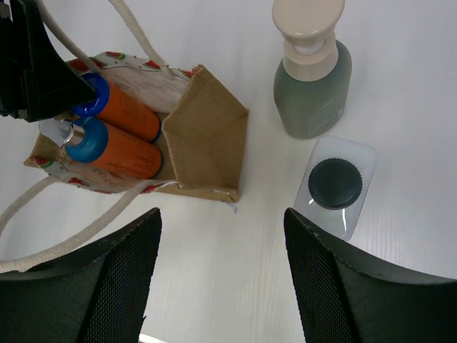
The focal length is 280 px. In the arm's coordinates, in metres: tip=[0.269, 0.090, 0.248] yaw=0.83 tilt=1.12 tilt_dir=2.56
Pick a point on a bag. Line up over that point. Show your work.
Bag: at (202, 141)
Spot straight below the gripper: (279, 227)
Offset right in the image: about -0.072 m
Offset up in the image: about 0.094 m
Image right, in the arm's axes = (cos(yaw), sin(yaw)) = (cos(0.83), sin(0.83)) = (0.675, 0.738)
Image up, in the arm's axes = (-sin(yaw), cos(yaw)) = (-0.738, 0.675)
Move = offset right * image right + offset up * image up = -0.072 * (0.675, 0.738) + 0.094 * (-0.738, 0.675) = (-0.118, 0.010) m
Goal = tip + move = (0.269, 0.090) + (-0.118, 0.010) = (0.151, 0.100) m
Length of the move = sqrt((-0.118)^2 + 0.010^2) = 0.118 m
Already lined up (within 0.02 m)? 0.118 >= 0.02, so no
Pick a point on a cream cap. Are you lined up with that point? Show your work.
Cream cap: at (305, 21)
Spot straight below the gripper: (279, 227)
Offset right in the image: about 0.050 m
Offset up in the image: about 0.129 m
Image right, in the arm's axes = (cos(yaw), sin(yaw)) = (cos(0.83), sin(0.83)) = (0.675, 0.738)
Image up, in the arm's axes = (-sin(yaw), cos(yaw)) = (-0.738, 0.675)
Move = offset right * image right + offset up * image up = 0.050 * (0.675, 0.738) + 0.129 * (-0.738, 0.675) = (-0.061, 0.124) m
Goal = tip + move = (0.269, 0.090) + (-0.061, 0.124) = (0.208, 0.214) m
Length of the move = sqrt((-0.061)^2 + 0.124^2) = 0.138 m
Lined up (within 0.02 m)? 0.138 >= 0.02, so no
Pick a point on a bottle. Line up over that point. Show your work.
Bottle: at (313, 74)
Spot straight below the gripper: (279, 227)
Offset right in the image: about 0.054 m
Offset up in the image: about 0.124 m
Image right, in the arm's axes = (cos(yaw), sin(yaw)) = (cos(0.83), sin(0.83)) = (0.675, 0.738)
Image up, in the arm's axes = (-sin(yaw), cos(yaw)) = (-0.738, 0.675)
Move = offset right * image right + offset up * image up = 0.054 * (0.675, 0.738) + 0.124 * (-0.738, 0.675) = (-0.055, 0.124) m
Goal = tip + move = (0.269, 0.090) + (-0.055, 0.124) = (0.214, 0.214) m
Length of the move = sqrt((-0.055)^2 + 0.124^2) = 0.136 m
Already lined up (within 0.02 m)? 0.136 >= 0.02, so no
